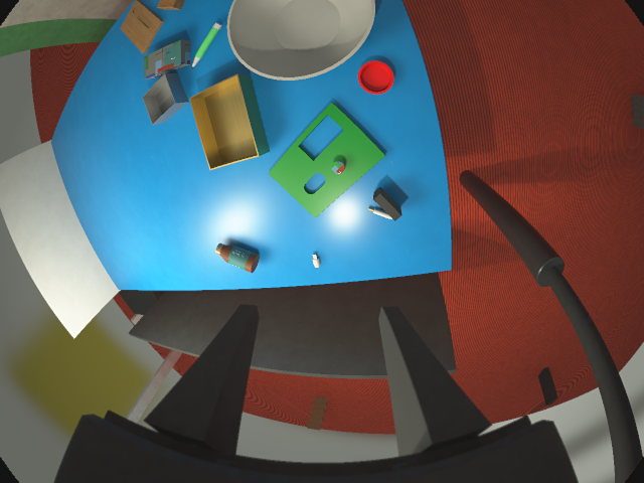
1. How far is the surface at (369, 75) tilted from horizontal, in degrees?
1 deg.
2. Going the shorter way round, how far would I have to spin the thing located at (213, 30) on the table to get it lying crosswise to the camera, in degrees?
49 deg.
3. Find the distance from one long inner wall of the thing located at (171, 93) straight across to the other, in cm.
7.7 cm.
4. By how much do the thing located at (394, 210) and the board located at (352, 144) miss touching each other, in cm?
3.7 cm.
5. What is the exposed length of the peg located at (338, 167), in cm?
1.3 cm.
